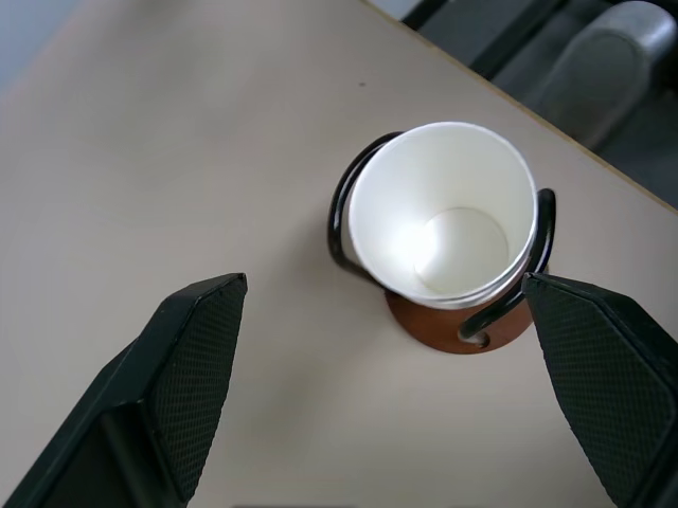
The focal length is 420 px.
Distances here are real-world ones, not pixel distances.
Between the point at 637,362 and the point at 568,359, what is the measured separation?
0.021m

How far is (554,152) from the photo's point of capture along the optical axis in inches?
11.03

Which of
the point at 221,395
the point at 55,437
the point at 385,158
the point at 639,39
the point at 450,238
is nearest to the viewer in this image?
the point at 55,437

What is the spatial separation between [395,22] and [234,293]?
332 mm

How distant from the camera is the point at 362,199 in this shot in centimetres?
20.2

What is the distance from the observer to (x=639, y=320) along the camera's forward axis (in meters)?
0.070

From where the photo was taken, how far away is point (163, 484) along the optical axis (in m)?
0.064

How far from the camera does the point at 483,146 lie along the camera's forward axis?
0.658ft

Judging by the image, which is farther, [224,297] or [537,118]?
[537,118]

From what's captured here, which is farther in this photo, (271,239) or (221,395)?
(271,239)

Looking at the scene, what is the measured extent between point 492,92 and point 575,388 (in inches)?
10.93

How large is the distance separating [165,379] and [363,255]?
133 mm

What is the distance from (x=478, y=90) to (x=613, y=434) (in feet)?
0.957

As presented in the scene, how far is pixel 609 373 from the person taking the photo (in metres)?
0.070

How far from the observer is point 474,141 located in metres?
0.200

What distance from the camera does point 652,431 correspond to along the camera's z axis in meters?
0.061

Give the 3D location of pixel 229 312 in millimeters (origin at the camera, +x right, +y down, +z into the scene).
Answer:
(-24, 12, 90)

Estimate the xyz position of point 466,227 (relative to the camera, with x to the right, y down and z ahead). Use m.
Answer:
(0.081, -0.018, 0.267)

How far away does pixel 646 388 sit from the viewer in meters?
0.062

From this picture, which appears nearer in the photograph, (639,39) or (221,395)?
(221,395)

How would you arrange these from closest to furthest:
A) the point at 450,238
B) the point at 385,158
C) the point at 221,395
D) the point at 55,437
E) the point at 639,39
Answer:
the point at 55,437 < the point at 221,395 < the point at 385,158 < the point at 450,238 < the point at 639,39

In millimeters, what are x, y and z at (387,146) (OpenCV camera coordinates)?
(23, -53, 201)
